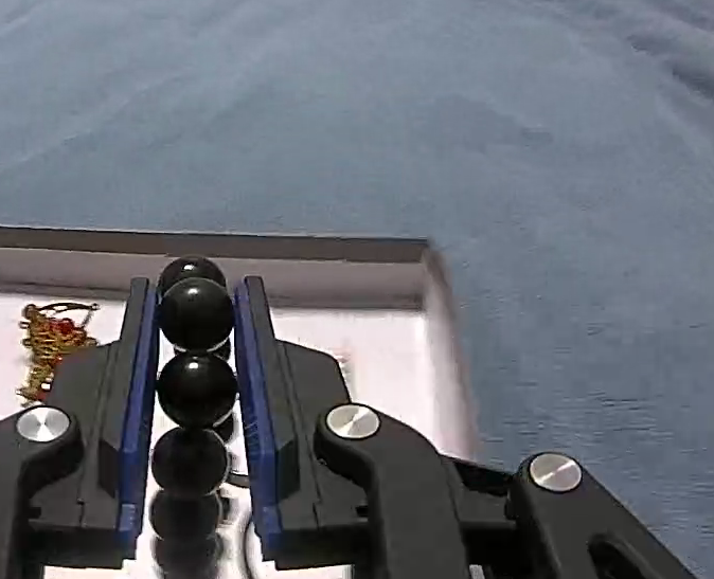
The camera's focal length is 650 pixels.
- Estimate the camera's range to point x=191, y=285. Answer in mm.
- Point x=191, y=285 sits about 122 millimetres away.
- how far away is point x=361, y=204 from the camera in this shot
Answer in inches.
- Point x=361, y=204 sits about 15.8 inches away.
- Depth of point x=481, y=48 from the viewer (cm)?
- The depth is 69.3 centimetres.
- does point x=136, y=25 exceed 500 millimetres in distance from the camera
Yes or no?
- Yes.
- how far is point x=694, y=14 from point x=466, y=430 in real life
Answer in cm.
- It's about 79.1 centimetres.
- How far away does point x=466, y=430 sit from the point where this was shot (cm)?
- About 23.5 centimetres from the camera.
